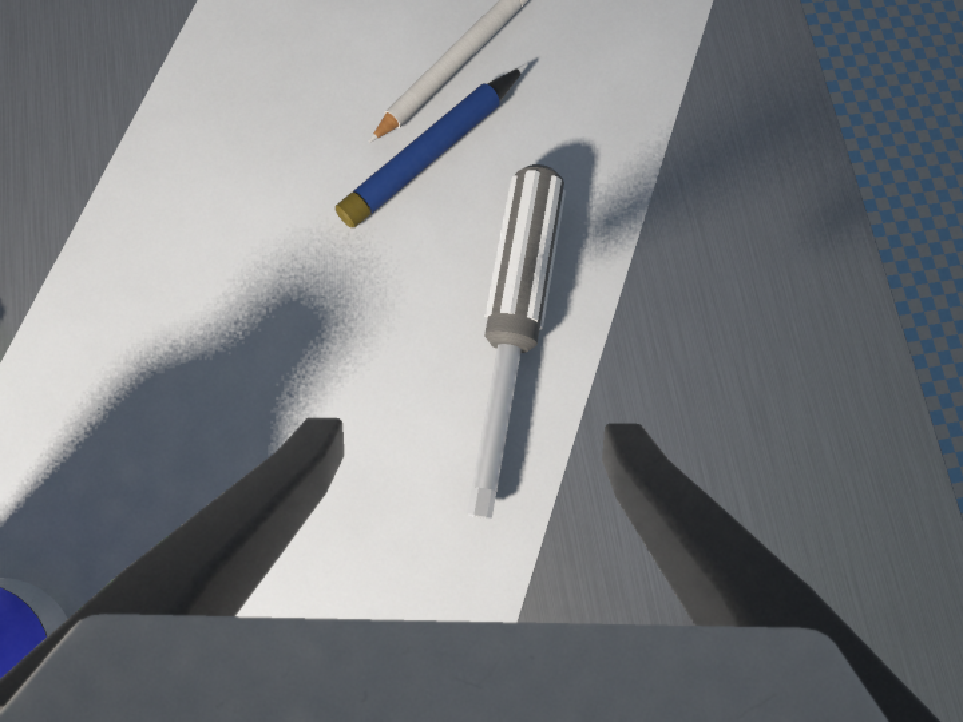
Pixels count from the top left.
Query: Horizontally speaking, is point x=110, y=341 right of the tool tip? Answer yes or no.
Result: No
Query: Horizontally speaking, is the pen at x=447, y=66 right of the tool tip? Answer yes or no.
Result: No
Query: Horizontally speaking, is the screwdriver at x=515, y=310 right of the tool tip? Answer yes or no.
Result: Yes
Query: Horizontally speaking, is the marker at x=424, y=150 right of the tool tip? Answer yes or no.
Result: No
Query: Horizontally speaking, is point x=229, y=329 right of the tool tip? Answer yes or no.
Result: No
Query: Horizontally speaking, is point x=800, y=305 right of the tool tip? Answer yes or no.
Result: Yes
